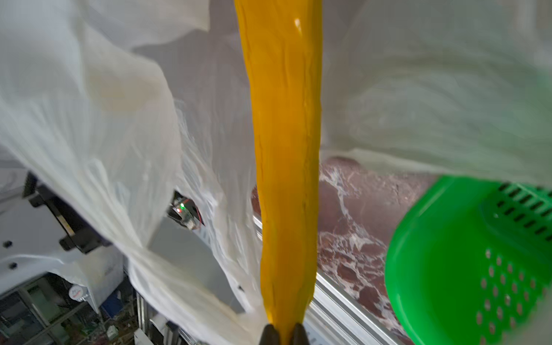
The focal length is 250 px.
From the camera's viewpoint, the closer of point (343, 207) and point (392, 285) is point (392, 285).
Ranking point (331, 184) and point (462, 344) by depth, the farther comes out as point (331, 184).
The estimated distance from point (490, 340) to point (462, 344) is 2.0 centimeters.
Looking through the camera, point (490, 340) is about 12.4 centimeters away.
Of point (410, 299) and point (453, 198), the one sitting further away is point (410, 299).
A straight line from point (410, 299) to point (453, 198) would be 5.7 centimeters long.
